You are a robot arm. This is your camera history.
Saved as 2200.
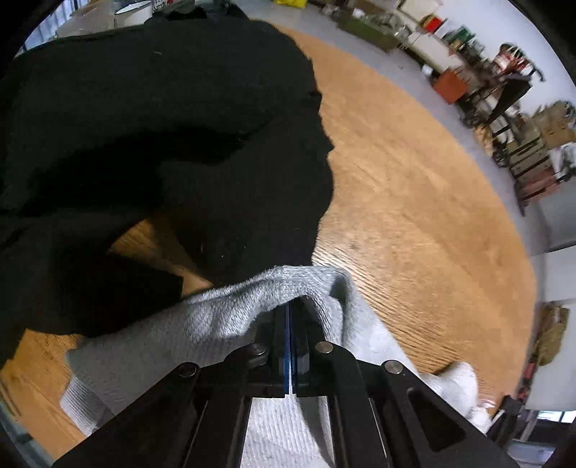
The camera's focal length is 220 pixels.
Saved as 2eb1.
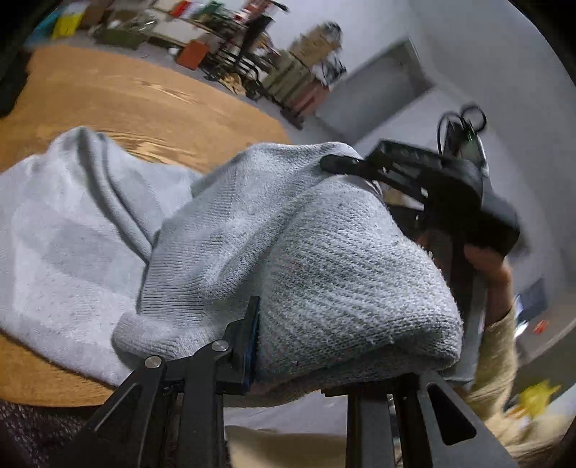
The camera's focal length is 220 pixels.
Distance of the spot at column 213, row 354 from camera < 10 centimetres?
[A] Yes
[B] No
A
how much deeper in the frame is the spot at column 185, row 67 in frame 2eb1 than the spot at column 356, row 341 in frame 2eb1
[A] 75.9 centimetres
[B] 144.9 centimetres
B
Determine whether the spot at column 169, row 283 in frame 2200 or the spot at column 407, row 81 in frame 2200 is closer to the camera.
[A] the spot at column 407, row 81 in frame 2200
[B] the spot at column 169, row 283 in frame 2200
B
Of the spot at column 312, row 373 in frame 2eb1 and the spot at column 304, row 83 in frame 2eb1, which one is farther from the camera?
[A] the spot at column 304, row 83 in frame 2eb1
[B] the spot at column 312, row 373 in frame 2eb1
A
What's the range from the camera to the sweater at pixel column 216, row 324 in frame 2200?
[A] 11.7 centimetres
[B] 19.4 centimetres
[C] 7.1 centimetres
A
